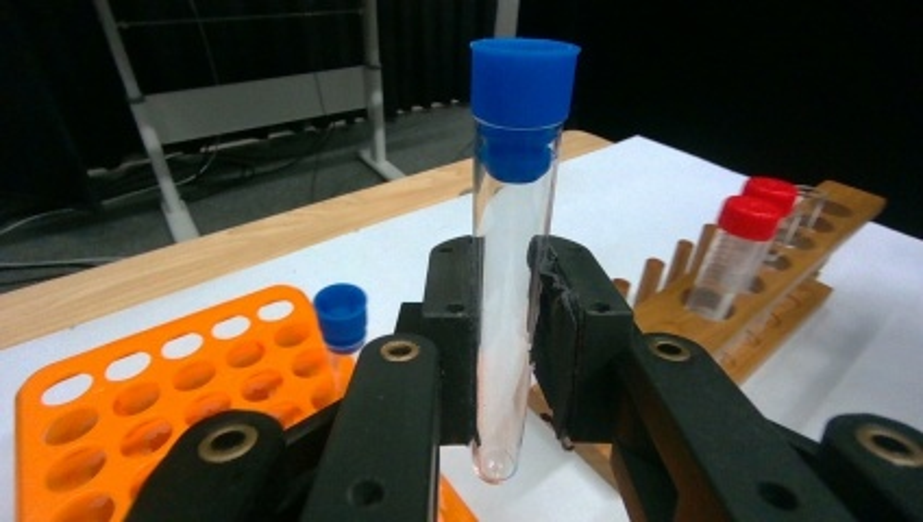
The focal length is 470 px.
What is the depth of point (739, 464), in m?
0.051
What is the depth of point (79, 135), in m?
1.703
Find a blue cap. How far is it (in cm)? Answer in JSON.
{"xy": [338, 299], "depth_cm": 14.8}
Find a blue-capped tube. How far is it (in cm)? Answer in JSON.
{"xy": [523, 68], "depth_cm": 5.5}
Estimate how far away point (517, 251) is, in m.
0.071
